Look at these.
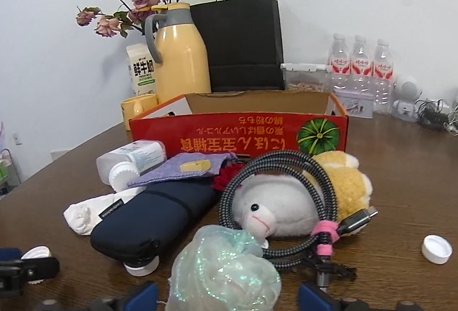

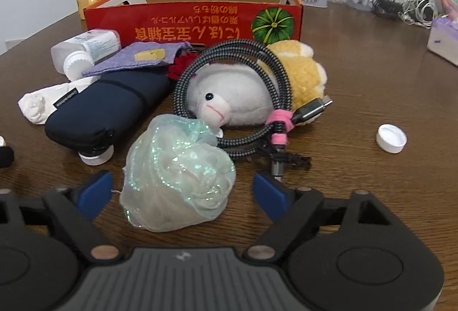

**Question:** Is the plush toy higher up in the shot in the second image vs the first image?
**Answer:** yes

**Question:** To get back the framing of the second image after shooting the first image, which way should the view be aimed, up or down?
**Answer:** down

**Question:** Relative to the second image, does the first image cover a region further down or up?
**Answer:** up

